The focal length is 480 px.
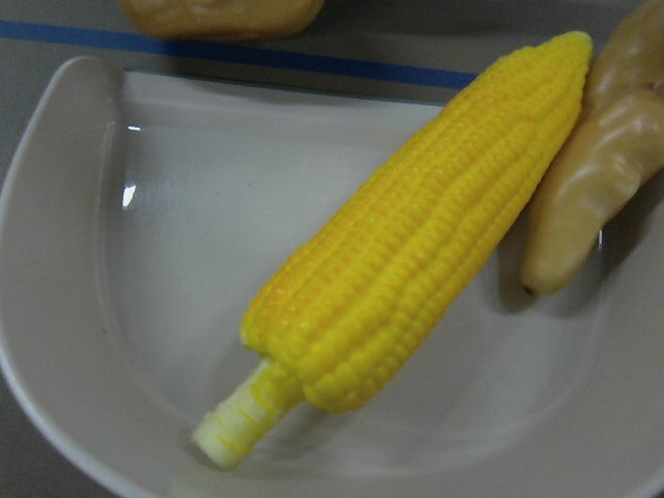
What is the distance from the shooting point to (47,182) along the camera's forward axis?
162 mm

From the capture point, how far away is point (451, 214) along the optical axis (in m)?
0.146

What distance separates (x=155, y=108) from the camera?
0.671 ft

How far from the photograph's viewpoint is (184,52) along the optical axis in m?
0.223

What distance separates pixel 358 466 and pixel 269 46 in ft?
0.607

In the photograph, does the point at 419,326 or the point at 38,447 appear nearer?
the point at 419,326

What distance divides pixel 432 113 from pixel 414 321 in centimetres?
11.1

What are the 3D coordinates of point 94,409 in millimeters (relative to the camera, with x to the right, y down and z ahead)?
(-66, 44, 134)

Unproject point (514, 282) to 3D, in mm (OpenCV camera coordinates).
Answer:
(72, 12, 192)

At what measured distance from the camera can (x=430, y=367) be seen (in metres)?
0.179

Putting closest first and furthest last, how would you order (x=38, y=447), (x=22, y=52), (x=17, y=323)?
1. (x=17, y=323)
2. (x=38, y=447)
3. (x=22, y=52)

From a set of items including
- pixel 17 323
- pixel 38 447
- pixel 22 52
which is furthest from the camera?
pixel 22 52

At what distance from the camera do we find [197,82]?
210 millimetres

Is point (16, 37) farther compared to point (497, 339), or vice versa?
point (16, 37)

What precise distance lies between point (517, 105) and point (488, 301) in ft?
0.241

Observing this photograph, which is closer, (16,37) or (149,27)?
(149,27)

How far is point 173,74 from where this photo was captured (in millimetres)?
219

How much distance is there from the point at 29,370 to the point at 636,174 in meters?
0.196

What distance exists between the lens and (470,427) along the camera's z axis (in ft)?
0.564

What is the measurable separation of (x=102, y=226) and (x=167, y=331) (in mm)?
50

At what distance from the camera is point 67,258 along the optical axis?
166mm

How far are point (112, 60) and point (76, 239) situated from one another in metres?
0.095

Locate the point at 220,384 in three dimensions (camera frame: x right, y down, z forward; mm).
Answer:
(-40, 48, 173)
